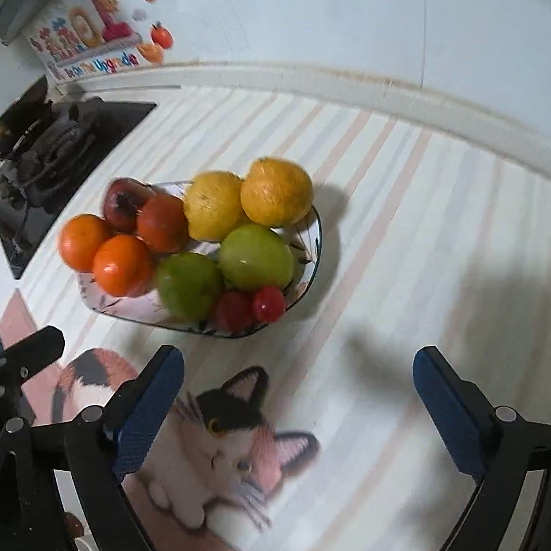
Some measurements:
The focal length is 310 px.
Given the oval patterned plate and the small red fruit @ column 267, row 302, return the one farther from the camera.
oval patterned plate
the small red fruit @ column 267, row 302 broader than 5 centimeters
No.
